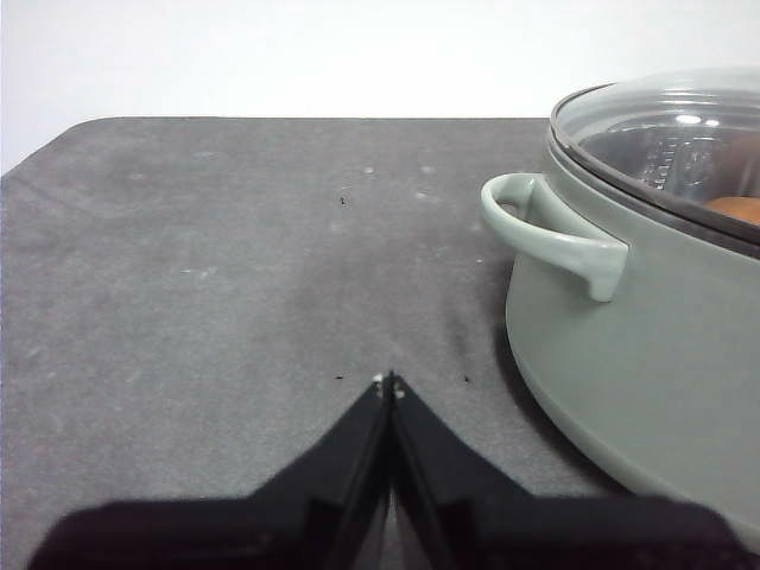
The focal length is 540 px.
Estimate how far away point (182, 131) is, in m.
0.664
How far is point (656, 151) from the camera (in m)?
0.318
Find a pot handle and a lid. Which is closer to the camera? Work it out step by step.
Pot handle: at (587, 252), depth ~ 19.3 cm
Lid: at (673, 137), depth ~ 31.9 cm
Comparison: 19.3 < 31.9
Answer: pot handle
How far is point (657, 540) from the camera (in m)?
0.052
